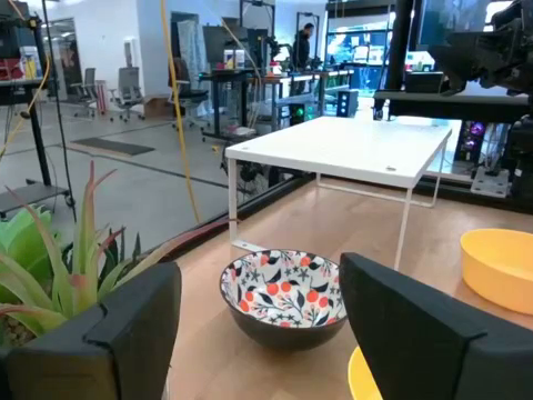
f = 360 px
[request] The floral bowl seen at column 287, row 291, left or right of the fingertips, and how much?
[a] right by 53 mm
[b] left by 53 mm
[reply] [a]
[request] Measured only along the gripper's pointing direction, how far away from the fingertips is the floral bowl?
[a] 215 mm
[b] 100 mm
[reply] [a]
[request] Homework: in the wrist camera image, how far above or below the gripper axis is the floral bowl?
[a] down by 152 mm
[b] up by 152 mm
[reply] [a]
